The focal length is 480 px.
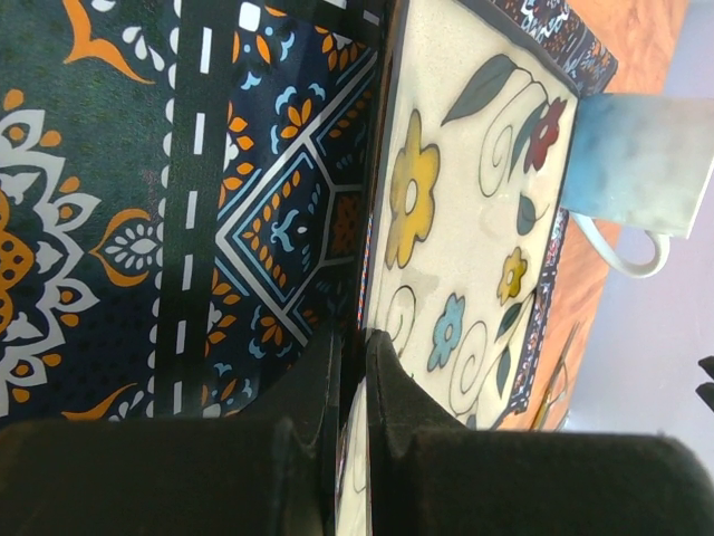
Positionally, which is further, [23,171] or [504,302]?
[504,302]

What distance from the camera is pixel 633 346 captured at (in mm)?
820

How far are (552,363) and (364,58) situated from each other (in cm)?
52.9

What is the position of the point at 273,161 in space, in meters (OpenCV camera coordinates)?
(-0.021, -0.027, 0.120)

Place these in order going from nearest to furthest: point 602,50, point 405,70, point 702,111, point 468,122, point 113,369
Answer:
1. point 113,369
2. point 405,70
3. point 468,122
4. point 702,111
5. point 602,50

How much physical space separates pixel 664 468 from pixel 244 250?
0.337ft

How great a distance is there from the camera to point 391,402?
83mm

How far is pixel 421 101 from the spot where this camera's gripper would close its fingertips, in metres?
0.08

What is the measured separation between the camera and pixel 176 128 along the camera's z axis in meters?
0.10

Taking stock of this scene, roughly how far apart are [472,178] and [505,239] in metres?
0.07

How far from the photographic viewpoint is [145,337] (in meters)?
0.10

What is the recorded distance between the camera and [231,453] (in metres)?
0.03

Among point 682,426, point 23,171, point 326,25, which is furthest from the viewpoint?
point 682,426

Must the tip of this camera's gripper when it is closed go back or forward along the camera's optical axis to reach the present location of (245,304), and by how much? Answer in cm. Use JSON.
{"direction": "back", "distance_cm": 2.3}

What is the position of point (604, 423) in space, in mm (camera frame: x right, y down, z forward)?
(448, 282, 865)

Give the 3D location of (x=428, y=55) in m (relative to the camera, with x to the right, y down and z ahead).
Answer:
(0.023, -0.067, 0.152)

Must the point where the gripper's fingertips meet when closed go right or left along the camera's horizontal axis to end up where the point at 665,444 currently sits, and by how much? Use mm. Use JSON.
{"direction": "right", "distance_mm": 23}

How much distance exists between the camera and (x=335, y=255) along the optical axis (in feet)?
0.50

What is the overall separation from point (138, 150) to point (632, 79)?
54.3cm

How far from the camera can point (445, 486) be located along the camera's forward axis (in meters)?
0.03

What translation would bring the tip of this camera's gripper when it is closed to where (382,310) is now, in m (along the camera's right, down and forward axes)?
(0.010, -0.006, 0.014)

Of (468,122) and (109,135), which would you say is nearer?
(109,135)

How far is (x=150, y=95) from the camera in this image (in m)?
0.09

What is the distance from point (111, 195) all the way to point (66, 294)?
2.0cm

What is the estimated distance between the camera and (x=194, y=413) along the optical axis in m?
0.12

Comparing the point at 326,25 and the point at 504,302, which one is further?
the point at 504,302

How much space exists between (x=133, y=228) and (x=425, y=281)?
4.70 inches
